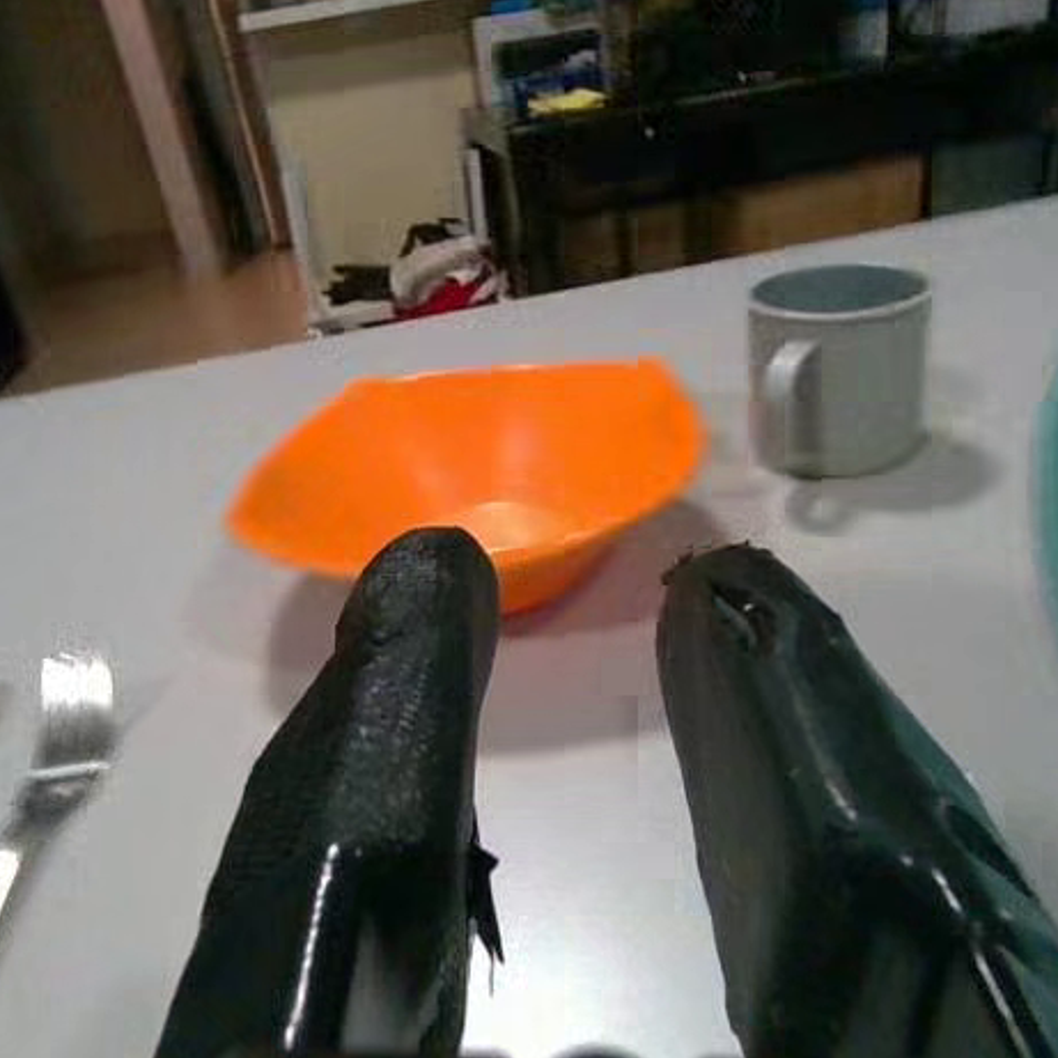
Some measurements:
The width across the grey mug works out to 2.9 in.
The estimated depth of the orange bowl from the camera is 16.6 in.
Depth comparison of the fork and the grey mug: the farther is the grey mug.
